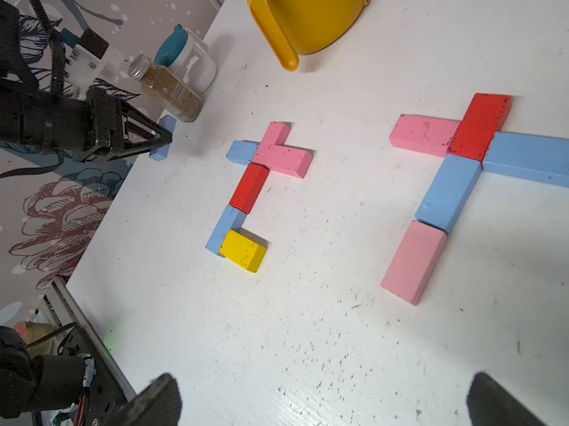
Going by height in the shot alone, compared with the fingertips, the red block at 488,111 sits higher.
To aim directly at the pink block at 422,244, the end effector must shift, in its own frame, down.
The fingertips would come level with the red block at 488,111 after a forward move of 0.20 meters.
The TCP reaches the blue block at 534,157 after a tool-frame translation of 0.16 meters right, 0.03 meters up and 0.15 meters forward.
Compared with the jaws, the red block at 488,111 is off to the right.
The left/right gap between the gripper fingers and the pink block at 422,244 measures 0.08 meters right.
